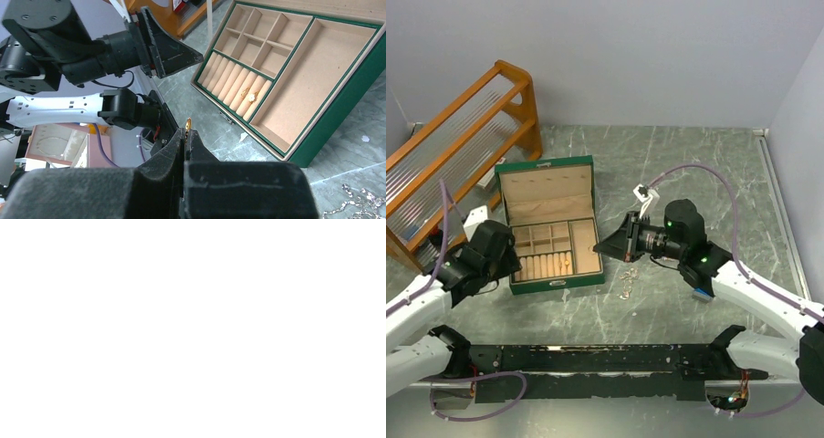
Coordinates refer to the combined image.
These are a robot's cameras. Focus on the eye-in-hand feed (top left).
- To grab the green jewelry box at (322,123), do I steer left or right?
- right
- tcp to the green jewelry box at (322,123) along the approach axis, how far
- 42 mm
